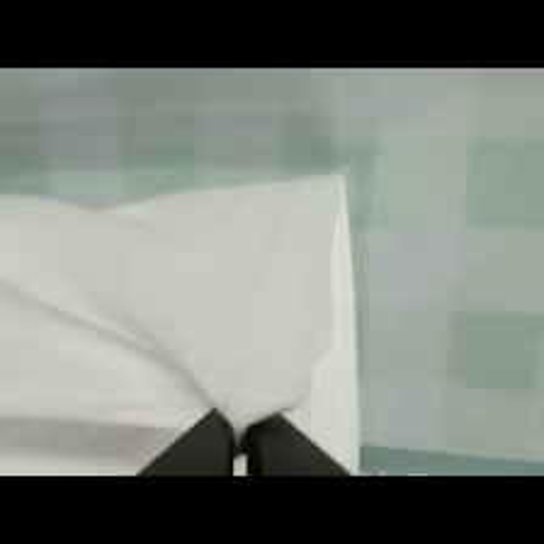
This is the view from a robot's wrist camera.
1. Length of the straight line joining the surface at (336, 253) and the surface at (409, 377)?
The distance is about 7.7 centimetres.
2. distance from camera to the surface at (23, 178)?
The depth is 29.5 centimetres.
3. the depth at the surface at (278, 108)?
It's roughly 26.0 centimetres from the lens.
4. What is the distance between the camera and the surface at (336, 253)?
It's roughly 27.8 centimetres from the lens.
